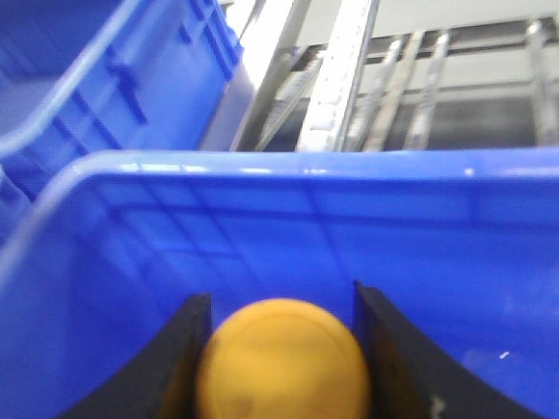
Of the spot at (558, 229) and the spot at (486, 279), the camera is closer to the spot at (558, 229).
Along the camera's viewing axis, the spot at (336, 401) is 9.1 cm out.
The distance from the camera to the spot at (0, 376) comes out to 21.7 cm.
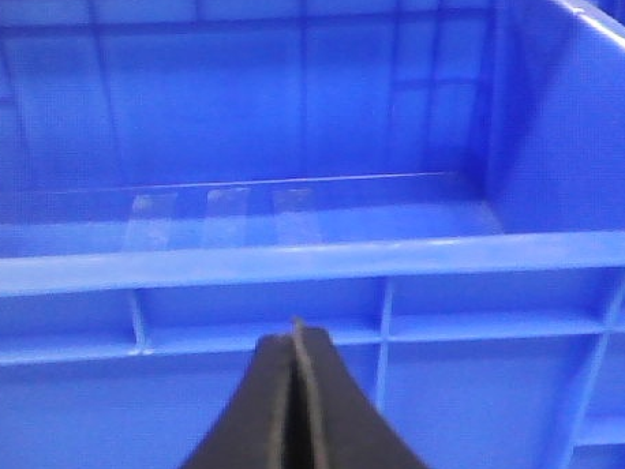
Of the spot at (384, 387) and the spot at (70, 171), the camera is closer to the spot at (384, 387).
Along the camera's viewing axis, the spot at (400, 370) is 19.5 cm out.
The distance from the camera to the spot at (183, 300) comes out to 17.3 cm.
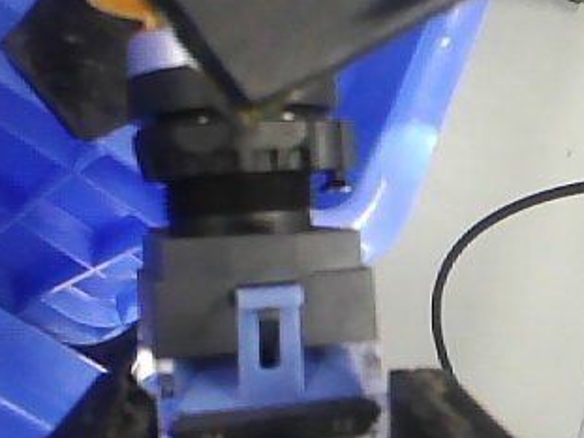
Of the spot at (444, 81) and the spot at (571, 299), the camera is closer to the spot at (444, 81).
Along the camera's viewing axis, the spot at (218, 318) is 10.9 cm out.
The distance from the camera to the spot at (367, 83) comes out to 24.9 cm.
